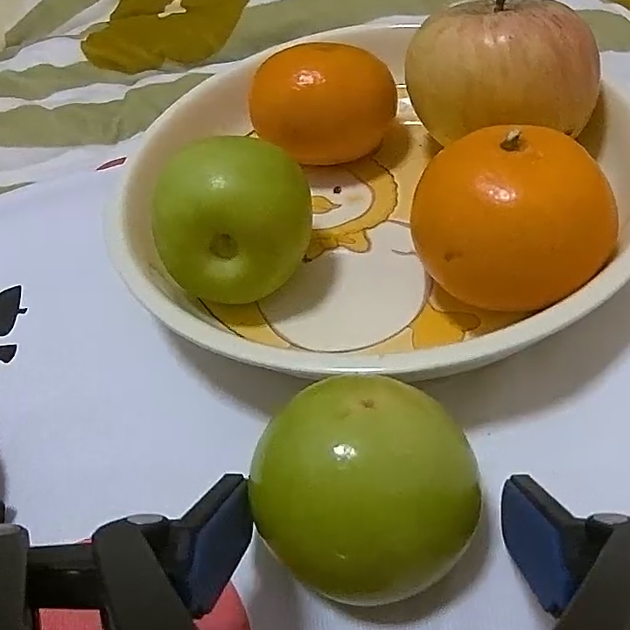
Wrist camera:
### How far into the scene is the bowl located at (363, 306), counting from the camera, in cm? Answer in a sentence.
From where the picture was taken, the bowl located at (363, 306) is about 21.3 centimetres away.

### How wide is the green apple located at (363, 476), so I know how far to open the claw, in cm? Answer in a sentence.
The green apple located at (363, 476) has a width of 4.7 centimetres.

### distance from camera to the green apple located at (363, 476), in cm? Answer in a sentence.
Along the camera's viewing axis, the green apple located at (363, 476) is 11.7 centimetres out.

